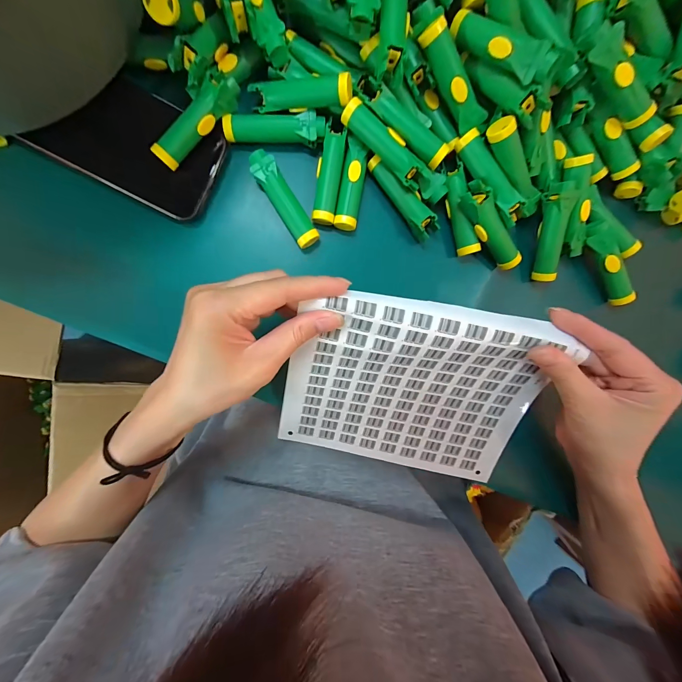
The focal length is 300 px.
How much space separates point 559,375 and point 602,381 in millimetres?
40

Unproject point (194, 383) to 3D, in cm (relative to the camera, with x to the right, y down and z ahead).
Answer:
(-8.8, 2.6, 18.2)

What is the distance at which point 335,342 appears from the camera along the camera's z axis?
0.222 m

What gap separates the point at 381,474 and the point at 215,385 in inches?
8.83

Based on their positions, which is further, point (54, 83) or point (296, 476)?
point (296, 476)

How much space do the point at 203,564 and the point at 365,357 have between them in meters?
0.188

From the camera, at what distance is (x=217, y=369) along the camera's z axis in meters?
0.179

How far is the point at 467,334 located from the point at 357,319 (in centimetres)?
7.9

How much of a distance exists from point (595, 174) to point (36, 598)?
0.523 m

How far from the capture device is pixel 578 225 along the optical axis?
262 millimetres

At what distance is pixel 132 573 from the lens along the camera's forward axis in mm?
196

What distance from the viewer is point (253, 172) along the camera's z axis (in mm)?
244

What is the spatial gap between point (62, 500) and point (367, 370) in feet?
0.818

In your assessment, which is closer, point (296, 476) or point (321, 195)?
point (321, 195)

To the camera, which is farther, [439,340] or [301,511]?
[301,511]

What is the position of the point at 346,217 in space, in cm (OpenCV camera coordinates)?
(0.5, -10.5, 25.6)

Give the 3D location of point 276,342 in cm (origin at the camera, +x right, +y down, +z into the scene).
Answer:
(-4.2, 0.1, 19.4)

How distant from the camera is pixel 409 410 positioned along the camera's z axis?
0.270 meters

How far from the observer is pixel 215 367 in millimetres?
178

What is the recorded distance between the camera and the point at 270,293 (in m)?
0.181

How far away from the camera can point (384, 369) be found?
0.242 metres
